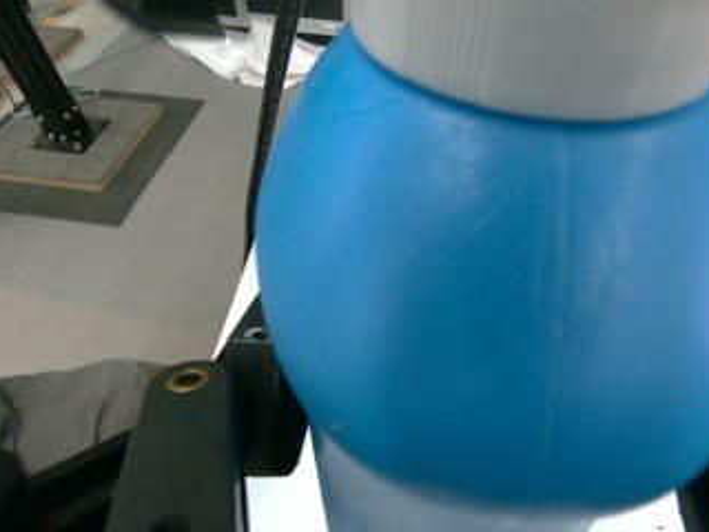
(1) Length of the straight line joining the surface at (27, 147) and the surface at (23, 404)?
Solution: Estimated: 138.9cm.
(2) Guess how far the surface at (125, 420) is from the lens.
Solution: It's 39.6cm away.
(3) What's the camera-distance offset of the surface at (233, 85) beyond the surface at (211, 209)?
Solution: About 38.8cm further away.
(4) Tell me: the surface at (23, 404) or the surface at (185, 304), which is nearer the camera?
Solution: The surface at (23, 404) is closer to the camera.
